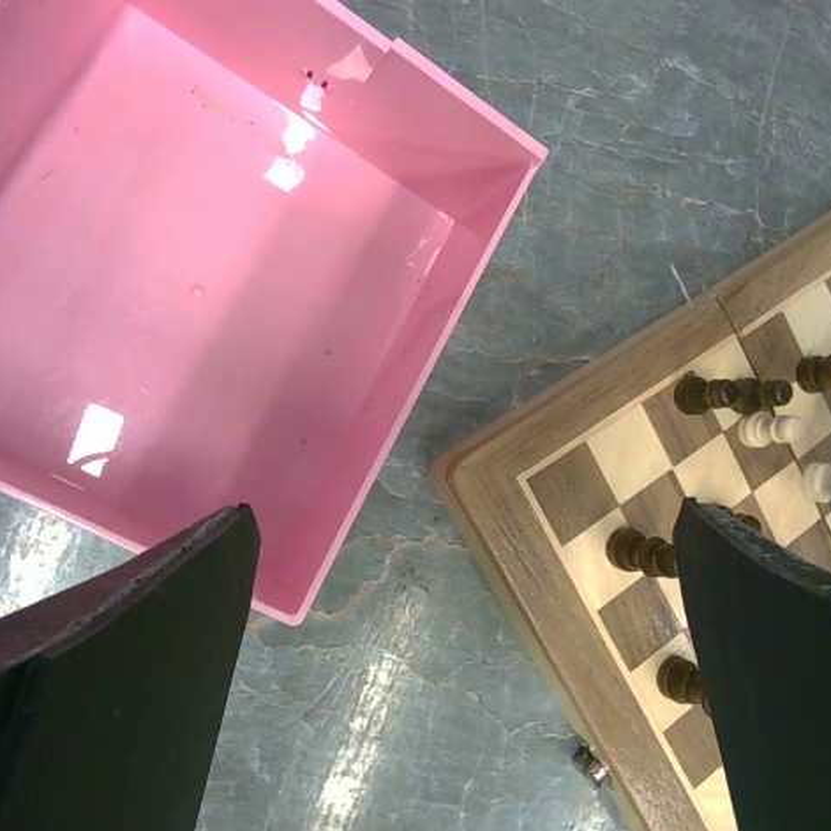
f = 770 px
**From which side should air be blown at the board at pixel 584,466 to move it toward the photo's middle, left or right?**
Right

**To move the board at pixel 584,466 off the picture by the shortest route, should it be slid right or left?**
Right

